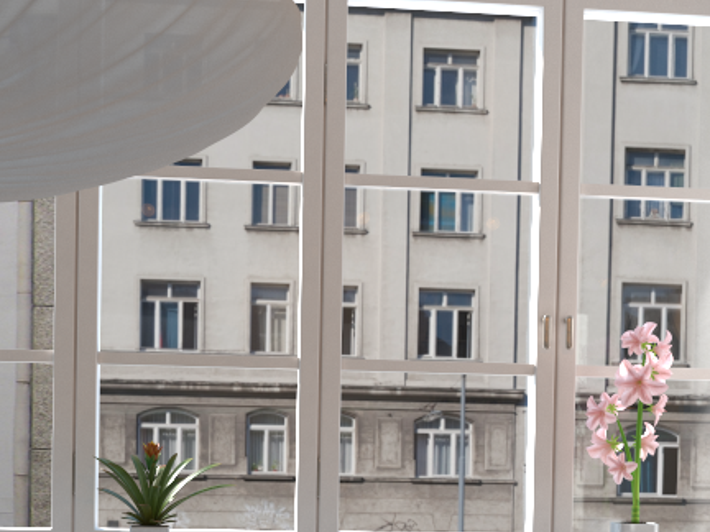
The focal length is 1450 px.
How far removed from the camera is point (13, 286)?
195ft

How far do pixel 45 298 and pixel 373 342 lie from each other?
1332 centimetres

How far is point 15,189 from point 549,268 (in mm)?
2489

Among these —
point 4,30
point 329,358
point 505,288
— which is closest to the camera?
point 4,30

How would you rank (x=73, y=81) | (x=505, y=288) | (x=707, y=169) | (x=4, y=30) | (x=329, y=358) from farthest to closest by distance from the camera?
(x=505, y=288), (x=707, y=169), (x=329, y=358), (x=73, y=81), (x=4, y=30)

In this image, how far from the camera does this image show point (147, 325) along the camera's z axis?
59824 millimetres

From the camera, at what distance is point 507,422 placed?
56611mm

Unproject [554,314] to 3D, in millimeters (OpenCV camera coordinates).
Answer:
(583, 141, 4255)

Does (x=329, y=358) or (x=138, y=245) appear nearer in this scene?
(x=329, y=358)

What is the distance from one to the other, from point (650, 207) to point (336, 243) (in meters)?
51.2

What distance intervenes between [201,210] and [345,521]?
13.9 metres

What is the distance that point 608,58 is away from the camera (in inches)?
2176

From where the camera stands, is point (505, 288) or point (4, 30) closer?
point (4, 30)

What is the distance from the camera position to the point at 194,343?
195ft

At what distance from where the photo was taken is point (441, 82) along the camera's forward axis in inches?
2323

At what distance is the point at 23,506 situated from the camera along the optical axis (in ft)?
190

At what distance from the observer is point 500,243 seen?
5777 centimetres

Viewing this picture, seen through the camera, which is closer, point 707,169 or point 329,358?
point 329,358

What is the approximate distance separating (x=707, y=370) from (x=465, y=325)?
175 ft

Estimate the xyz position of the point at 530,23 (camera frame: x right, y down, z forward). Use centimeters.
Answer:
(683, -928, 5844)

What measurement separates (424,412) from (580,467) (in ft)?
23.4

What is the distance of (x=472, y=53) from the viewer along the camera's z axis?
58844mm

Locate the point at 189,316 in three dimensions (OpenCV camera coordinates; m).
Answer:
(-6.70, 2.07, 59.68)
